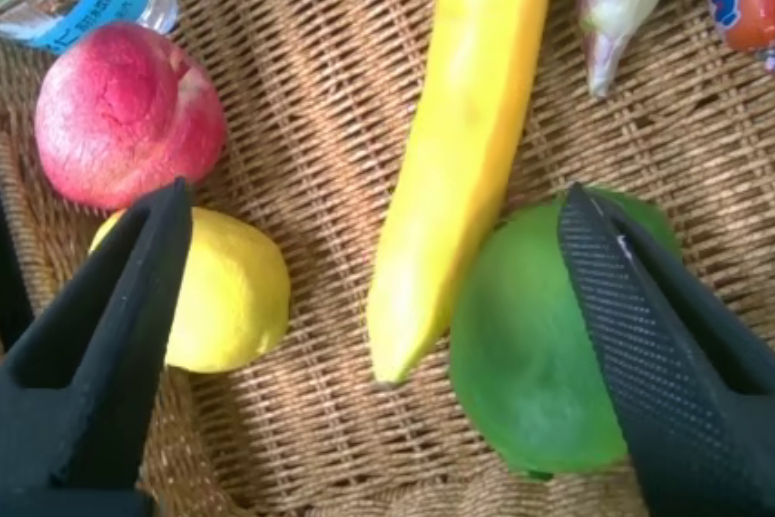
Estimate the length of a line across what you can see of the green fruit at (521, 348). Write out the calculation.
True span ≈ 6.9 cm
Edge pixels: (492, 235), (553, 472)
Span in pixels = sqrt((553 - 492)^2 + (472 - 235)^2) = 245 px
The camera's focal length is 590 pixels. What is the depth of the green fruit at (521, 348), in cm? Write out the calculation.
Depth = focal length * true span / span in pixels = 590 * 6.9 / 245 = 16.6 cm
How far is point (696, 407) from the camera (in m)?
0.08
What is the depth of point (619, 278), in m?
0.10
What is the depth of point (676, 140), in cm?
19.5
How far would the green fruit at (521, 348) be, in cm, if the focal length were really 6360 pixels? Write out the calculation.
Depth = focal length * true span / span in pixels = 6360 * 6.9 / 245 = 179.1 cm
